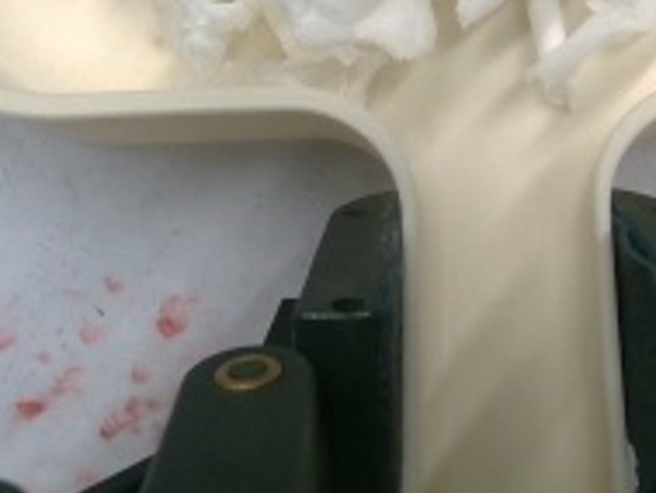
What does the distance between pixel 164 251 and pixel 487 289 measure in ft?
0.166

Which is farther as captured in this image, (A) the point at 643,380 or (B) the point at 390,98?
(B) the point at 390,98

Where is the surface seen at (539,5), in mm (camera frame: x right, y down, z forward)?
(29, -33, 102)

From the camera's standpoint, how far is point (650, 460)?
77 millimetres

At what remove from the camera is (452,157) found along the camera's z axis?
10.5 cm

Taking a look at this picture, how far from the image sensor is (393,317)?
79mm

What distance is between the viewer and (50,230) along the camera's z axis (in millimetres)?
126

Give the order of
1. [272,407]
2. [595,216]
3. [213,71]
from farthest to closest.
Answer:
[213,71] → [595,216] → [272,407]

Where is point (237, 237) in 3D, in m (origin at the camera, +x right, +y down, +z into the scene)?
(-0.013, -0.001, 0.119)

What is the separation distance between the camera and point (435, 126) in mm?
106

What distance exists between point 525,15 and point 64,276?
0.261 feet

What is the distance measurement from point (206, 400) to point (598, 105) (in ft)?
0.221

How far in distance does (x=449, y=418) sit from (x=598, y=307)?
0.97 inches

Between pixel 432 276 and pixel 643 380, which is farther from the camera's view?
pixel 432 276

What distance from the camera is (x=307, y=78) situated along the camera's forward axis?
0.109m

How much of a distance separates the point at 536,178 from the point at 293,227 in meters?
0.037

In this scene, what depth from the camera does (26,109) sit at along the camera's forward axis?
0.325 feet

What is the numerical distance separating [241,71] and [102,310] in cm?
4.2

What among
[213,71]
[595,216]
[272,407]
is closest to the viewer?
[272,407]

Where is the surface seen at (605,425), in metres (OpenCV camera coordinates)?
(0.036, 0.023, 0.093)

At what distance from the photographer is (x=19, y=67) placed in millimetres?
119

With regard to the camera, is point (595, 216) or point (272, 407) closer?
point (272, 407)

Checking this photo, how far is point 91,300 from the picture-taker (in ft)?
0.403
